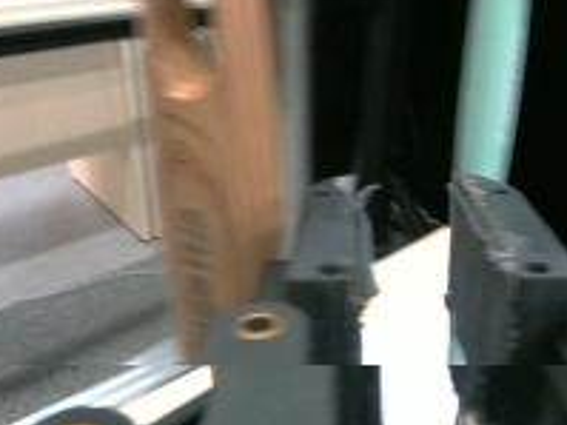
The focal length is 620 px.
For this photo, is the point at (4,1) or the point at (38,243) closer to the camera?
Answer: The point at (4,1).
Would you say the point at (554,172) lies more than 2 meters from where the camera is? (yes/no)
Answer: No.
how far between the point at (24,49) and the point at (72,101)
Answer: Roughly 0.67 meters.
